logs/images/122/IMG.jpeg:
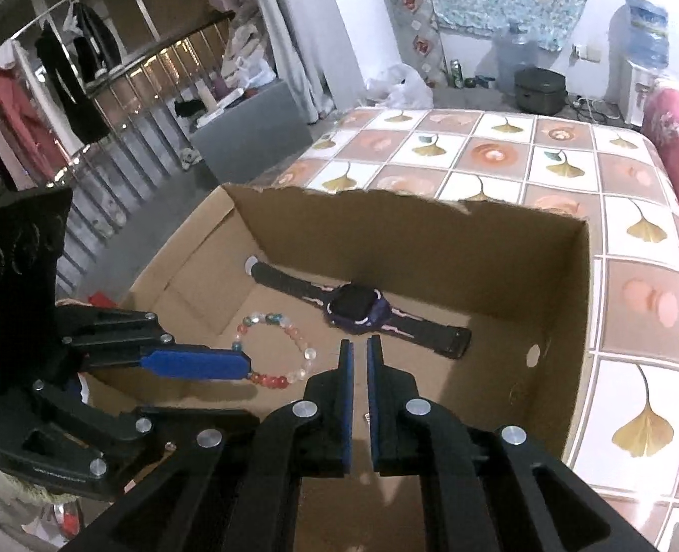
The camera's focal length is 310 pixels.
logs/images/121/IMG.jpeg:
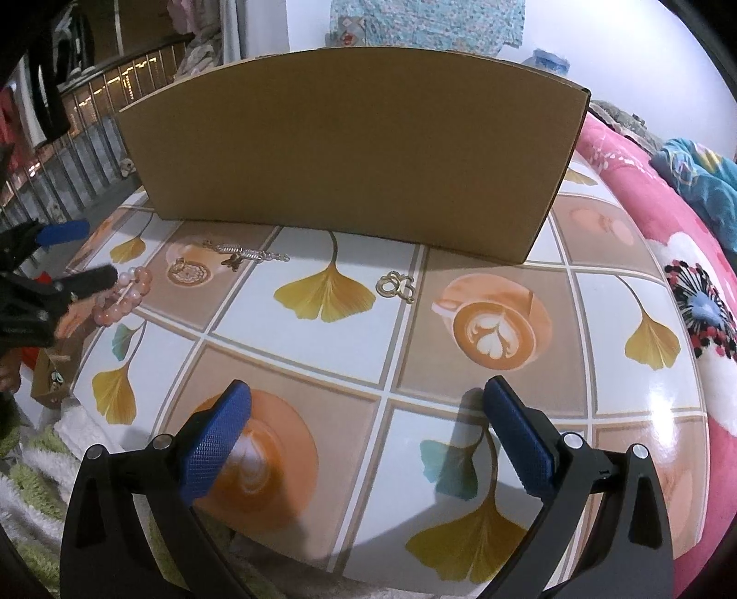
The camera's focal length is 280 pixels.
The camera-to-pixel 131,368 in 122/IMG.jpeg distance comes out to 21.0 cm.
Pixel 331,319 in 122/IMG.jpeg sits 25.7 cm from the camera.
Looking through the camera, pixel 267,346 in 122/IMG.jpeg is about 27.3 cm away.
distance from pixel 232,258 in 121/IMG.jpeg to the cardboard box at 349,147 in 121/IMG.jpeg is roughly 9.9 cm
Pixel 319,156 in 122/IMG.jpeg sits 47.0 cm from the camera.
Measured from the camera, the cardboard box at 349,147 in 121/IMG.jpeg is 12.2 cm away.
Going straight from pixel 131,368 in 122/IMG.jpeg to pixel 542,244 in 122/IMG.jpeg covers 30.9 cm.
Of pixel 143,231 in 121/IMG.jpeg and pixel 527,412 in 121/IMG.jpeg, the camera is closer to pixel 527,412 in 121/IMG.jpeg.
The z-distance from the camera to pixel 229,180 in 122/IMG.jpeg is 147.8 cm.
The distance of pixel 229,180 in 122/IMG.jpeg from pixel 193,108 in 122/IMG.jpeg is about 64.3 cm.
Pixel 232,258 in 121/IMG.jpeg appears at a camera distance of 16.4 cm.
